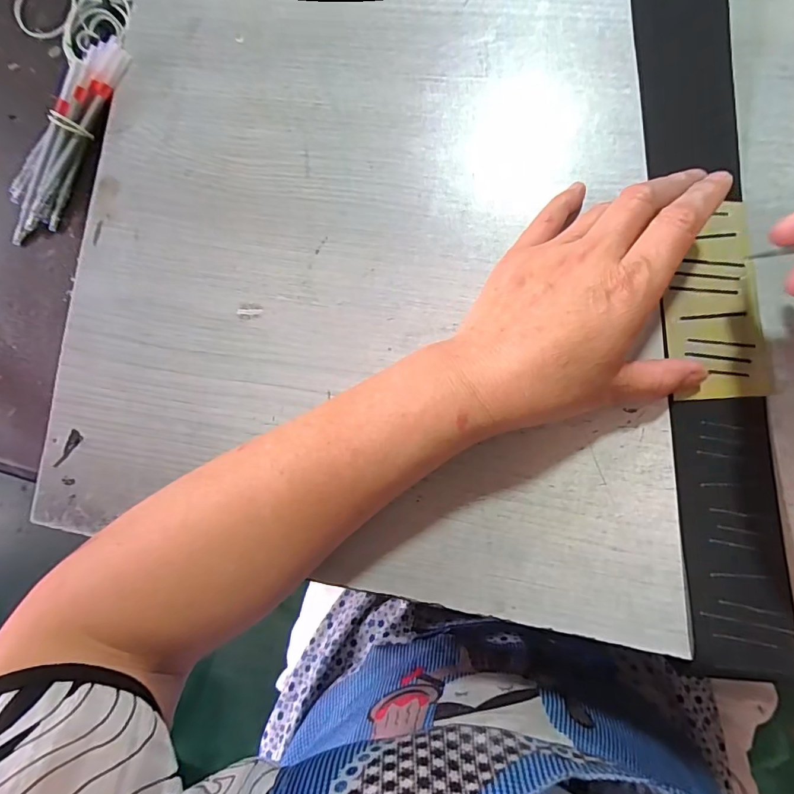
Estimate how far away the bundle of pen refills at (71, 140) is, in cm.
30.1
